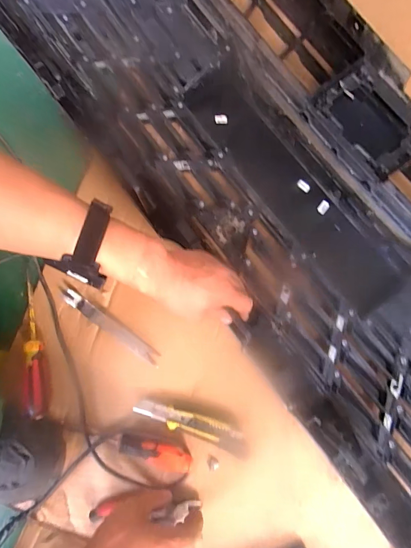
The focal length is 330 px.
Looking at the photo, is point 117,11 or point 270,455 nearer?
point 270,455

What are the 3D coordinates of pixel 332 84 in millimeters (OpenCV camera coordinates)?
(204, -303, 523)

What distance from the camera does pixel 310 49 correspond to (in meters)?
0.53

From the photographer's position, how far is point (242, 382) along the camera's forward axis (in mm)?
491

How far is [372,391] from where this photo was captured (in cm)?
46.2

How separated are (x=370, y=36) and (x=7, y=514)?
0.91 meters

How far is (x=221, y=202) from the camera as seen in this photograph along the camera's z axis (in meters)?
0.52

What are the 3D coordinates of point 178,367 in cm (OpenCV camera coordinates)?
(-4.1, 14.2, 49.8)

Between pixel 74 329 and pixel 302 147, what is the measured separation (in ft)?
1.51

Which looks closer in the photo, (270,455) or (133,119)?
(270,455)

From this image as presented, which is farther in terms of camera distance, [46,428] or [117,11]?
[117,11]

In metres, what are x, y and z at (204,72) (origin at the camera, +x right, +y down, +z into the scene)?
(-0.002, -0.319, 0.517)

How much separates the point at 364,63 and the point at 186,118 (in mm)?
292

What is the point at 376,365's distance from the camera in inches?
18.33

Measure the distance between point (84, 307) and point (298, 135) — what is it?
0.45 meters

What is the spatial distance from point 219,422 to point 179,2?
2.158ft

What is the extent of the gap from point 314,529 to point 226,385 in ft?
0.76

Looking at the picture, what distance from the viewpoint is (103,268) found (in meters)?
0.33

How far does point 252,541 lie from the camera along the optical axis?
45.8 cm

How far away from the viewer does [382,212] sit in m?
0.52

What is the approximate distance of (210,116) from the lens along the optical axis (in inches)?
23.50
